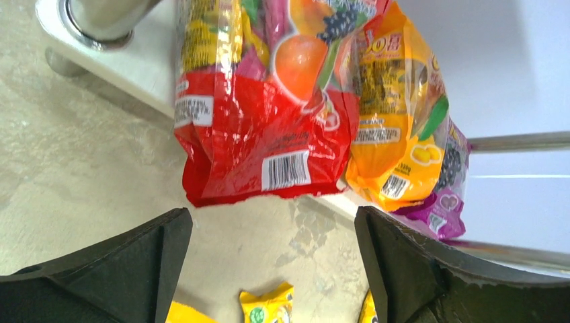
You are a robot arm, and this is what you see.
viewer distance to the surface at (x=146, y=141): 21.6 cm
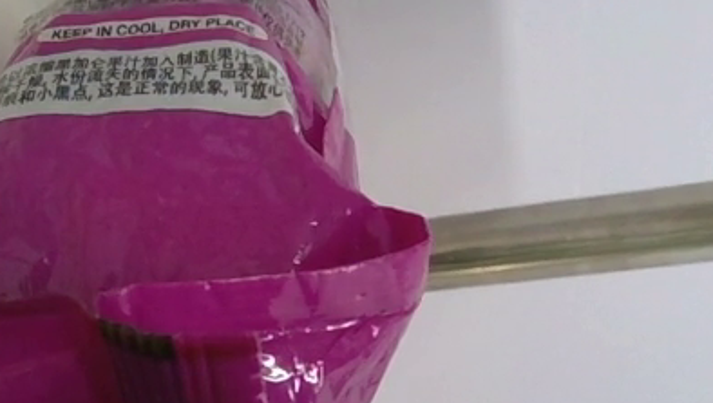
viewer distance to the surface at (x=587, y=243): 26.0 cm
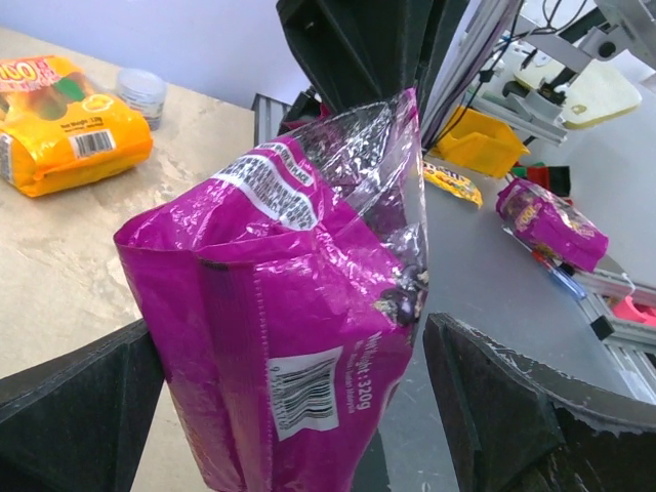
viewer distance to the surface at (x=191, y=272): 10.4 cm
